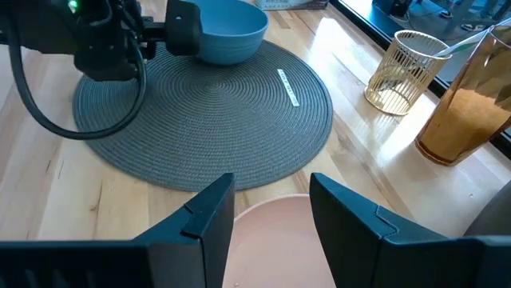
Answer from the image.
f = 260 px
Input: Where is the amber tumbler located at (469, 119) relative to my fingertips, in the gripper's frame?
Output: Right 23.5 centimetres, down 2.2 centimetres, forward 19.0 centimetres
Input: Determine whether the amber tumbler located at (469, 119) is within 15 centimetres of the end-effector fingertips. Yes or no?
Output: No
